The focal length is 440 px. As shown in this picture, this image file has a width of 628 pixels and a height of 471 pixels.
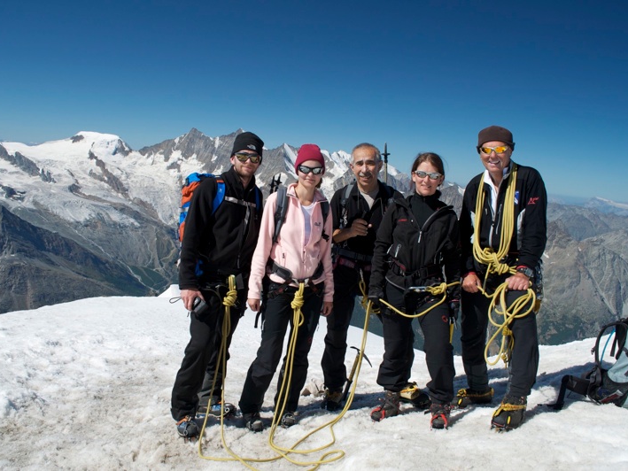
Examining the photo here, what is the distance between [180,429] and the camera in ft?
21.5

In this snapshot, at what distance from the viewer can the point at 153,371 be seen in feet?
33.1

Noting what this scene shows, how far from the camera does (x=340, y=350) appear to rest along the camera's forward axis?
7954mm

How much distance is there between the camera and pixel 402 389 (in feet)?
24.8

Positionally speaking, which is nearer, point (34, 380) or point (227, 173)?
point (227, 173)

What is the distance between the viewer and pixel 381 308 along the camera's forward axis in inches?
277

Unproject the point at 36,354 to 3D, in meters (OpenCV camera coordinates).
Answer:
(-6.31, 2.71, 9.77)

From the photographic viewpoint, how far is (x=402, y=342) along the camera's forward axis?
700 cm

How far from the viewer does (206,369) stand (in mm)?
7636

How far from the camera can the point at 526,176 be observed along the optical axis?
6523 millimetres

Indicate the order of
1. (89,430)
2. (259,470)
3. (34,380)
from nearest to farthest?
1. (259,470)
2. (89,430)
3. (34,380)

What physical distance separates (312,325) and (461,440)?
2.61 metres

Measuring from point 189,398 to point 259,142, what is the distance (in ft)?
13.7

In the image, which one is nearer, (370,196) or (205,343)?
(205,343)

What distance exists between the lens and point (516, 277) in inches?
251

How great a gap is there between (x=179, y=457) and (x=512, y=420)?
4.68 metres

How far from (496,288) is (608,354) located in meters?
5.50

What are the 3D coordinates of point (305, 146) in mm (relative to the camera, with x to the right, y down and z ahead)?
(-141, -1381, 6808)

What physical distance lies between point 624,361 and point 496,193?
3.15 metres

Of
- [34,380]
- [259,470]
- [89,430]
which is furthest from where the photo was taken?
[34,380]

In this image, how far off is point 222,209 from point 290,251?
1.21 meters

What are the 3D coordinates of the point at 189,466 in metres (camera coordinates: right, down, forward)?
(-1.71, 3.18, 6.00)

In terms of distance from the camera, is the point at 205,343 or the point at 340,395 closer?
the point at 205,343
